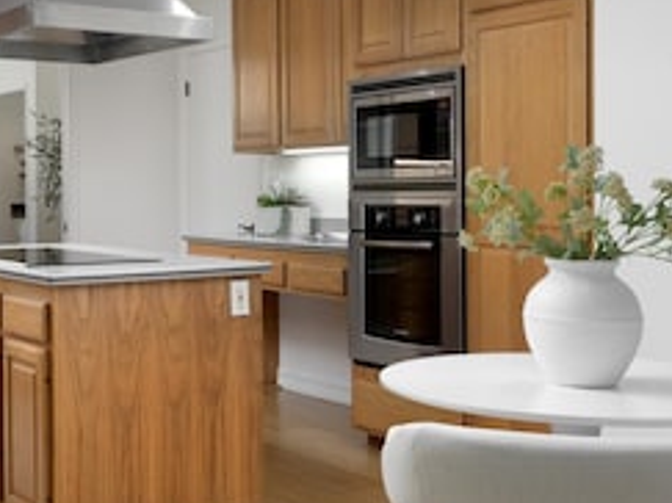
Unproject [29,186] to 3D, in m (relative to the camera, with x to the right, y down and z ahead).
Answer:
(-2.16, -0.46, 7.79)

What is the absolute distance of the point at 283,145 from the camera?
586 centimetres

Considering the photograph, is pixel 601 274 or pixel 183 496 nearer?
pixel 601 274

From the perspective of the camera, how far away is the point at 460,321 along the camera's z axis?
14.8ft

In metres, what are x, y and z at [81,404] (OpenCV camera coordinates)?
(-0.75, 0.45, 3.29)

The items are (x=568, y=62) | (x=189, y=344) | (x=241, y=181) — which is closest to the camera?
(x=189, y=344)

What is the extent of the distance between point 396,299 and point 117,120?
297 cm

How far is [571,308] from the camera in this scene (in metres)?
2.34

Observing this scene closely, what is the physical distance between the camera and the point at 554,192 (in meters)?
2.39

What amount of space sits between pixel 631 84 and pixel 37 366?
2.15 metres

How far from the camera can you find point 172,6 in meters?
3.76

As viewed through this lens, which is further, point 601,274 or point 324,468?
point 324,468

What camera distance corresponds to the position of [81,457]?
329 centimetres

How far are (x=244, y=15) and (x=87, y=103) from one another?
1.38 meters

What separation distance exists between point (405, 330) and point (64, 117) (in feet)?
10.4

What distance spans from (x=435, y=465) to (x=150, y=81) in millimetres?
5855

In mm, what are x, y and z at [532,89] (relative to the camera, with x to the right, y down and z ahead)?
(694, -589, 4262)

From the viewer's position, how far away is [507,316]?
434cm

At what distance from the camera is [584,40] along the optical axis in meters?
4.07

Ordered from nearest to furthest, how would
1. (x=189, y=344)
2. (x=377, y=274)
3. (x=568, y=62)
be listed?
(x=189, y=344) < (x=568, y=62) < (x=377, y=274)

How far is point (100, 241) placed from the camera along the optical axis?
712 cm

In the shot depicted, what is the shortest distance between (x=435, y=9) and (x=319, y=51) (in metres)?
1.11
